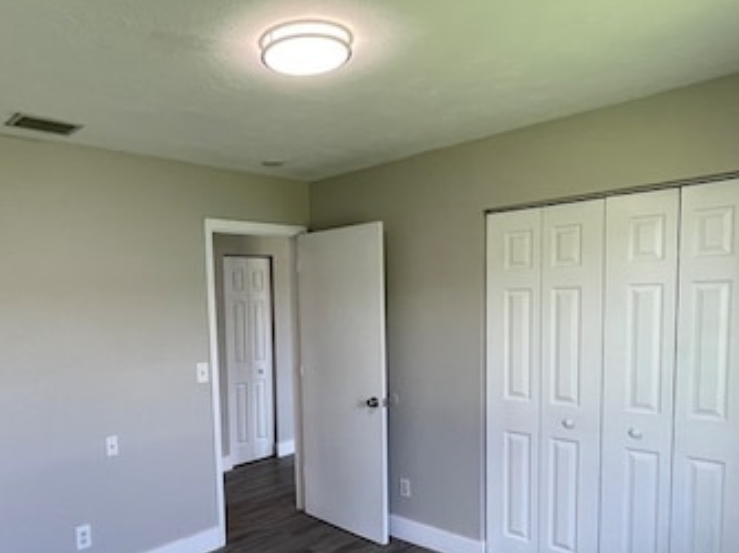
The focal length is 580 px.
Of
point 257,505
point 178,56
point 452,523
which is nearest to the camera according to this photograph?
point 178,56

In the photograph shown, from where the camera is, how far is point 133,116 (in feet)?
8.27

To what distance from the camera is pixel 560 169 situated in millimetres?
3068

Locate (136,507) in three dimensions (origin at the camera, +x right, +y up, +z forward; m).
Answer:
(-1.33, -1.31, 2.96)

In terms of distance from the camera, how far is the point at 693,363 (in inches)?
106

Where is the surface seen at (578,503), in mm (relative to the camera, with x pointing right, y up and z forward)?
(1031, -1170, 3002)

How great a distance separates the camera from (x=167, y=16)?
5.58ft

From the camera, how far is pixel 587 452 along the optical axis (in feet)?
9.77

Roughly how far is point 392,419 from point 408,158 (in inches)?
63.9

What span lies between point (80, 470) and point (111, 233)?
4.19 feet

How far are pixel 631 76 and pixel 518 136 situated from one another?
0.70 meters

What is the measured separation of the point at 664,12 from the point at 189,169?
7.90ft

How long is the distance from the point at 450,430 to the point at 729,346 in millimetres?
1432

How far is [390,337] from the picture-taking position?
370 centimetres

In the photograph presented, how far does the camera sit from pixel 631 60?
94.4 inches

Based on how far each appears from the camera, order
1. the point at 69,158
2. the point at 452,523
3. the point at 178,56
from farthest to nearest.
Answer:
1. the point at 452,523
2. the point at 69,158
3. the point at 178,56

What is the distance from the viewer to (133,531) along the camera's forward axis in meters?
2.94

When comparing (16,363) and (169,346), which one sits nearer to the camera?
(16,363)

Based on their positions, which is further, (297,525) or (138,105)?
(297,525)

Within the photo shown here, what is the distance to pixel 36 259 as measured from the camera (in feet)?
8.73

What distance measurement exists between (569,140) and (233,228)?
6.38ft

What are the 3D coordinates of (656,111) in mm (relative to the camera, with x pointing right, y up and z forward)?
(1197, 683, 2821)

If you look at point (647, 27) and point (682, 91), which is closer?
point (647, 27)
